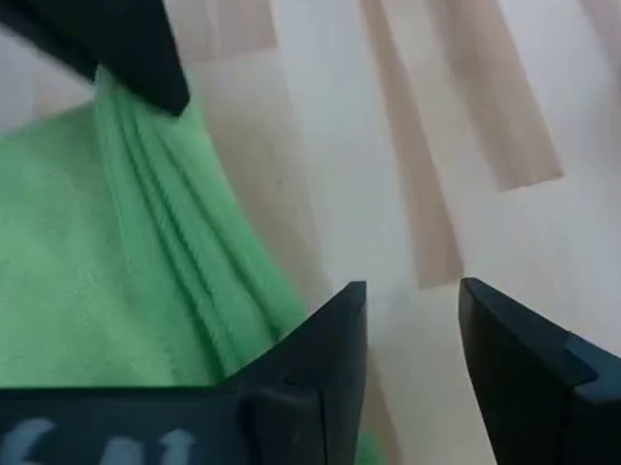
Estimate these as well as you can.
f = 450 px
Lateral offset, tool tip to the green towel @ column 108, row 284? Answer in inches. Number only. Use signs: + is right.
=> -3.5
How much more forward travel do the fingers need to be level with the green towel? Answer in inches. Number only.
=> 0.9
